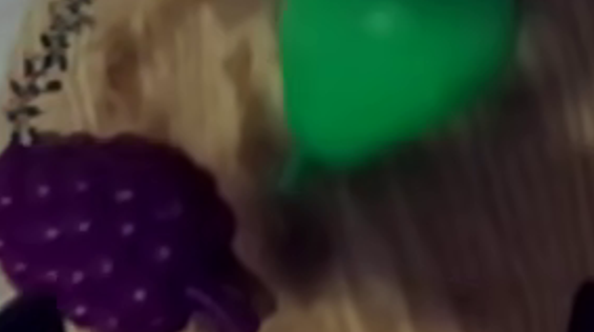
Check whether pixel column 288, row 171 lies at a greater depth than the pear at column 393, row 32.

yes

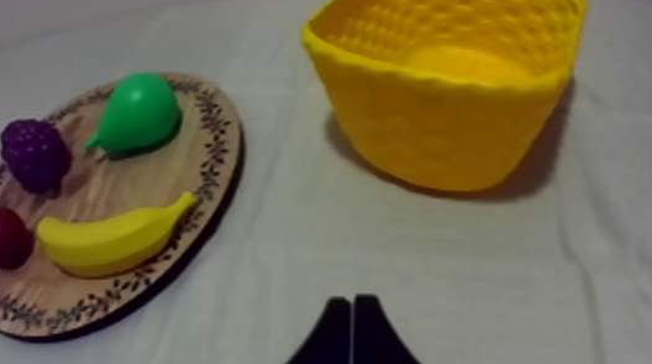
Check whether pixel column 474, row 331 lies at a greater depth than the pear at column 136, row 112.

no

